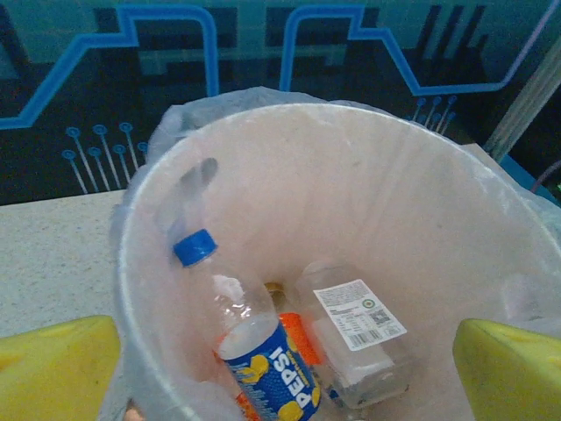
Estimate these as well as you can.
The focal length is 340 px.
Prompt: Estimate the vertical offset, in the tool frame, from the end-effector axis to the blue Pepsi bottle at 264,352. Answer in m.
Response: 0.143m down

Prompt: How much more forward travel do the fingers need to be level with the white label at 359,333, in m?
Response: 0.166m

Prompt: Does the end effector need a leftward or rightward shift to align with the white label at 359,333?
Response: Right

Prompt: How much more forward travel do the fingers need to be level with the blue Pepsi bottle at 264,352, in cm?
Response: 11.6cm

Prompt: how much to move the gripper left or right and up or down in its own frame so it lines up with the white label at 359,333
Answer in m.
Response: 0.070m right, 0.176m down

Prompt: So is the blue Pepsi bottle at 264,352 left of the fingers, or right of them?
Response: Left

